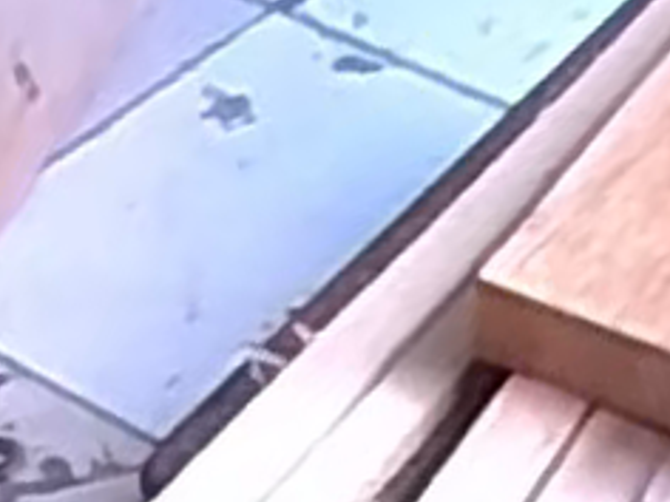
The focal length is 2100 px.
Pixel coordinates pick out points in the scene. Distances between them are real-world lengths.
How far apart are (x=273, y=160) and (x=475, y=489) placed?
56.4 centimetres

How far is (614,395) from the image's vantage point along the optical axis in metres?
0.498

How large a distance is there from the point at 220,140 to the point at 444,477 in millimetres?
553

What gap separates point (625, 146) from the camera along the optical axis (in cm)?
55.0

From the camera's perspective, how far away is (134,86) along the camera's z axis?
105.4cm

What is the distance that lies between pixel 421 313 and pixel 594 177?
5.7cm

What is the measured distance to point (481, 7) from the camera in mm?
1131

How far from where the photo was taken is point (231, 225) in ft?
3.309

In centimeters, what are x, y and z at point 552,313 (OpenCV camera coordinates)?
(5.1, 1.5, 49.7)

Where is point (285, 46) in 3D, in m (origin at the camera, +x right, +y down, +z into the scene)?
(-0.026, -0.106, 1.087)

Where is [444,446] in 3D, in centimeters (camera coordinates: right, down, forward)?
(2.6, 4.6, 50.0)

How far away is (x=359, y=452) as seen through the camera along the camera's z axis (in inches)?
19.93

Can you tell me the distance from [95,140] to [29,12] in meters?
0.098

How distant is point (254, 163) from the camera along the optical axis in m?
1.023

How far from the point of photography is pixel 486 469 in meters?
0.488

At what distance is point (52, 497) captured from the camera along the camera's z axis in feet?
2.698
